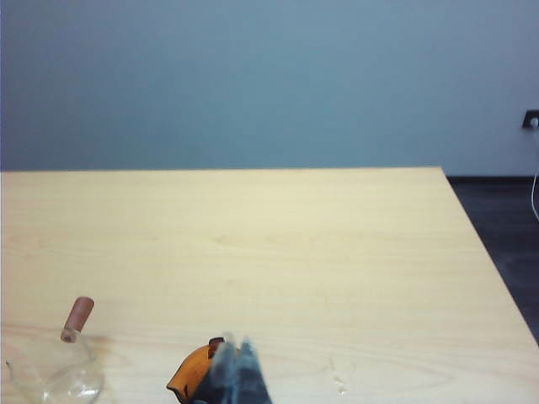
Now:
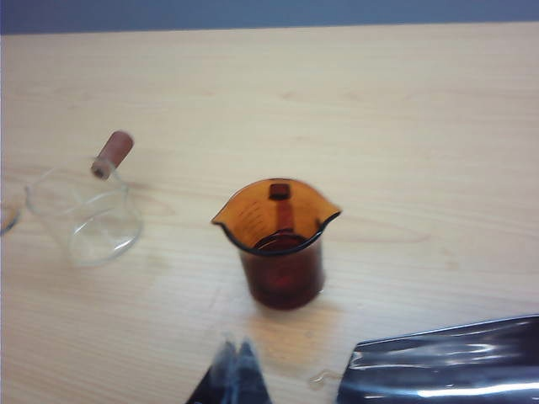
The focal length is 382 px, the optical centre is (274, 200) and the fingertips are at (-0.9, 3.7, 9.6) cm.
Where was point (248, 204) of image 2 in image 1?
[194, 365]
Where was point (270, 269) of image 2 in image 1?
out of view
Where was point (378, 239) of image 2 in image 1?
[292, 373]
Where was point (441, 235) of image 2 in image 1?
[334, 365]
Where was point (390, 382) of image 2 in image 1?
out of view
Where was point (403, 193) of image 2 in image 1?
[309, 329]
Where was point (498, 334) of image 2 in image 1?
out of view
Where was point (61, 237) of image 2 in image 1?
[34, 400]
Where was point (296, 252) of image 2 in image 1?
out of view
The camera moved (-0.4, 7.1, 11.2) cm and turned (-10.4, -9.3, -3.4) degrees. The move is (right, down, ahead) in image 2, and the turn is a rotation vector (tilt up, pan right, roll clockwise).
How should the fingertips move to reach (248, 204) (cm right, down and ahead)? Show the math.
In image 1: (194, 365)
Lens distortion: small
Without the rotation = (194, 365) rotated by (10.4, 9.3, 3.4) degrees = (253, 283)
Shift in y = 283 - 204 = 79 px
Pixels from centre = 283 - 200 = 83 px
Depth = (focal length · move down - pixels from centre · move ahead) / shift = (382 · 7.1 - 83 · 11.2) / 79 = (2712.2 - 929.6) / 79 = 1782.6 / 79 = 22.6 cm
Right of the camera = (x - centre x) · depth / focal length = (248 - 274) · 22.6 / 382 = -1.5 cm
Down from the camera = (y - centre y) · depth / focal length = (204 - 200) · 22.6 / 382 = 0.2 cm
Offset = (right, down, depth) - fingertips = (-1.5, 0.2, 22.6) - (-0.9, 3.7, 9.6) = (-0.6, -3.5, 13.0) cm
Is that point where the fingertips would close? no
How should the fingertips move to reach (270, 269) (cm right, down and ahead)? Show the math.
In image 1: out of view, so can't triangulate
Depth by eye ≈ 20.7 cm
Right of the camera = (x - centre x) · depth / focal length = (270 - 274) · 20.7 / 382 = -0.2 cm
Down from the camera = (y - centre y) · depth / focal length = (269 - 200) · 20.7 / 382 = 3.7 cm
Offset = (right, down, depth) - fingertips = (-0.2, 3.7, 20.7) - (-0.9, 3.7, 9.6) = (0.7, 0.0, 11.1) cm
Is that point where the fingertips would close? no
